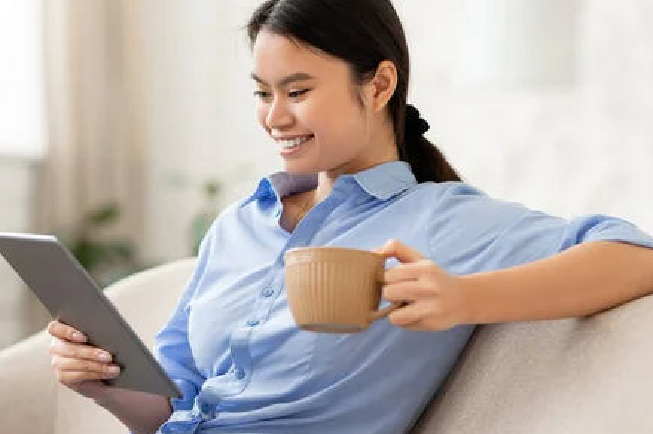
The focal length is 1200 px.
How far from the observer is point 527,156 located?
3547 mm

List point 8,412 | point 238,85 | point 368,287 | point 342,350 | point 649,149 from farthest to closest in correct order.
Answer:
1. point 238,85
2. point 649,149
3. point 8,412
4. point 342,350
5. point 368,287

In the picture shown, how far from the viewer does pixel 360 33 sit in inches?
59.8

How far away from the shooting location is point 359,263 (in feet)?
3.73

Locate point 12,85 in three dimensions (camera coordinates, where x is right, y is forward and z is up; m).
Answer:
(-1.09, 4.14, 0.46)

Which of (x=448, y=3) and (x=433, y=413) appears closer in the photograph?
(x=433, y=413)

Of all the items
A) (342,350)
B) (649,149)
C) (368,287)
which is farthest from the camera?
(649,149)

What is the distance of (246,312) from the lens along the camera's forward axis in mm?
1532

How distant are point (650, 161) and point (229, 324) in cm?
206

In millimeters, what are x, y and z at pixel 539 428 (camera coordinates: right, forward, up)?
(237, 1346, -236)

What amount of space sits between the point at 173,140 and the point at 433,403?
3.13 meters

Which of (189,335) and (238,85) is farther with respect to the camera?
(238,85)

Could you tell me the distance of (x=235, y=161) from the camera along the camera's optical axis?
4309 millimetres

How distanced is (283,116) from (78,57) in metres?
2.98

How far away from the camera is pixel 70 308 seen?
1.43m

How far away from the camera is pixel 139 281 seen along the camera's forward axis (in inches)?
83.6

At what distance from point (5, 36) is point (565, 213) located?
200 cm

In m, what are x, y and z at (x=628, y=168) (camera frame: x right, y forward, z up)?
(0.83, 3.35, 0.13)

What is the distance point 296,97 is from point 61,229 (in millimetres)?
2833

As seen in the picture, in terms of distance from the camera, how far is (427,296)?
1.17 metres

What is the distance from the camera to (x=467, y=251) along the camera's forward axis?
4.58ft

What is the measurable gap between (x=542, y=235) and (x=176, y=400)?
57cm

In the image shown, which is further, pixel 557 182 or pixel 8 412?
pixel 557 182
